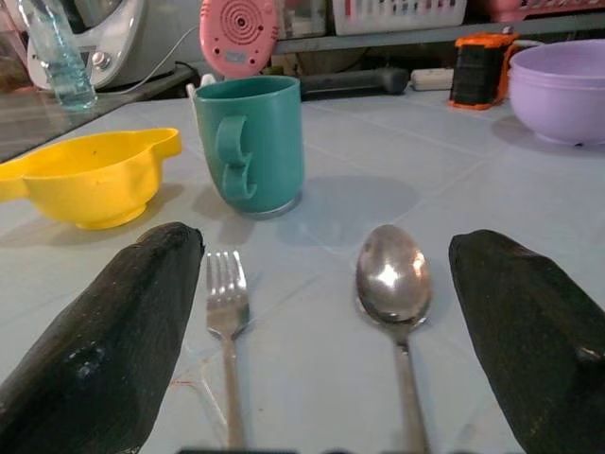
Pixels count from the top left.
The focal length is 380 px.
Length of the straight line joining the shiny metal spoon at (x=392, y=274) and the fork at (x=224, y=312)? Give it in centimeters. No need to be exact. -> 9
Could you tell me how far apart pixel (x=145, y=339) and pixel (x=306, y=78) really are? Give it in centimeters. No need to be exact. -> 60
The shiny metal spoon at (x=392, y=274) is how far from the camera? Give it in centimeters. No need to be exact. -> 19
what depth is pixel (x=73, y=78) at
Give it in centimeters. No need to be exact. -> 72
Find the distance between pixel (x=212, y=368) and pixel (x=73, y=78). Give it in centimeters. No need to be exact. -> 74
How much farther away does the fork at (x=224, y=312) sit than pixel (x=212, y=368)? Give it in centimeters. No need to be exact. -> 3
